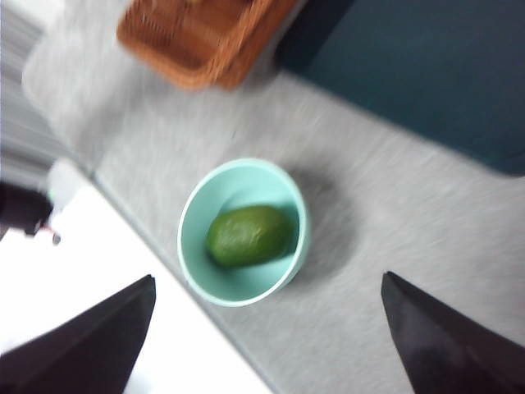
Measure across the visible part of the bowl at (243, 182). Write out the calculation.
Physical span ≈ 11.8 cm
Edge pixels: (180, 262), (303, 201)
Apparent span = sqrt((303 - 180)^2 + (262 - 201)^2) = 137 px
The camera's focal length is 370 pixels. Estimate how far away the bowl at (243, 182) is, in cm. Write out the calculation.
Distance = focal length * physical span / apparent span = 370 * 11.8 / 137 = 31.9 cm
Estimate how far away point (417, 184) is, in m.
0.30
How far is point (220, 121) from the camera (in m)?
0.42
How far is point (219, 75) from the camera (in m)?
0.36
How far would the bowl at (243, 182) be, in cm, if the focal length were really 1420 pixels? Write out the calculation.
Distance = focal length * physical span / apparent span = 1420 * 11.8 / 137 = 122.3 cm
